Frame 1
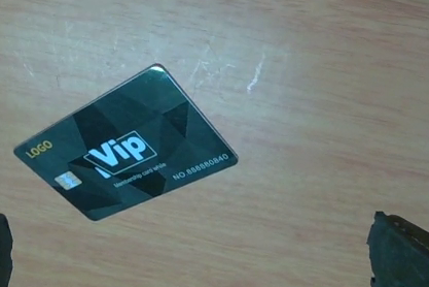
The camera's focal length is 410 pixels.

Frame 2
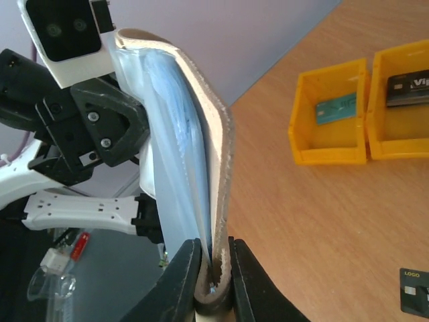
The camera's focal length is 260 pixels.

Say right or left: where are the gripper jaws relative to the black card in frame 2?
Left.

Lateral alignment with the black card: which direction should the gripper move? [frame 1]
Left.

